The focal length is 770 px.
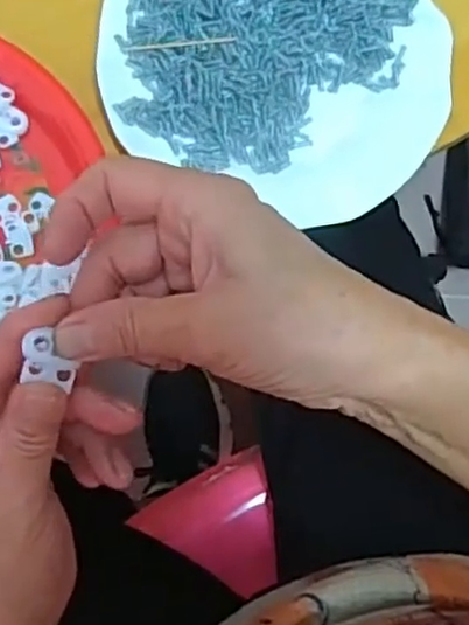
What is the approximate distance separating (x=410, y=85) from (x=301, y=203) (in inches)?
3.52

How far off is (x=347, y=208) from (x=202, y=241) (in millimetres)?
169

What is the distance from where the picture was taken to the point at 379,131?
0.419 meters

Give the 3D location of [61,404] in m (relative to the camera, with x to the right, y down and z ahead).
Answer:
(-0.061, 0.032, 0.270)

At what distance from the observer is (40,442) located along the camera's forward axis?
270 millimetres

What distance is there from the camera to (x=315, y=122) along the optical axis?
1.389 feet

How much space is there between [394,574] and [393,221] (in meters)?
0.232

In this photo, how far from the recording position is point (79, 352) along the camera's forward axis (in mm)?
267

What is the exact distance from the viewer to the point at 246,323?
9.70 inches

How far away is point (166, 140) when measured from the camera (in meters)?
0.399

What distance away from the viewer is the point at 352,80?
1.401ft

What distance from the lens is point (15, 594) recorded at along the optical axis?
0.909ft

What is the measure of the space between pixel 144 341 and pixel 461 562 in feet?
0.884

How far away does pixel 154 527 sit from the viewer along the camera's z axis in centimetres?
57.3

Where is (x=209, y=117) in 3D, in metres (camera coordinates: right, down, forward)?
(-0.013, -0.103, 0.408)

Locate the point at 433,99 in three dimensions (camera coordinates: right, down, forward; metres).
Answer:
(0.106, -0.114, 0.416)
